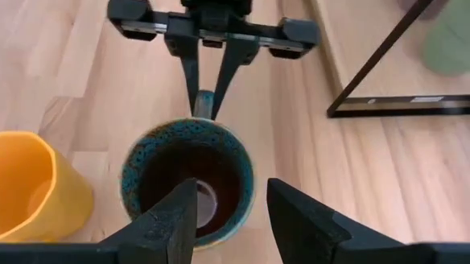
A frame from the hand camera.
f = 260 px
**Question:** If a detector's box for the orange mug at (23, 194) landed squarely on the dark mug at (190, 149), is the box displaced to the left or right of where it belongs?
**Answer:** Right

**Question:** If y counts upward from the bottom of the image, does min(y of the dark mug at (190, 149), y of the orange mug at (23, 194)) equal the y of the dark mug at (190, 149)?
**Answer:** No

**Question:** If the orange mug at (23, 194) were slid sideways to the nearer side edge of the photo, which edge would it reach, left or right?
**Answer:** Left

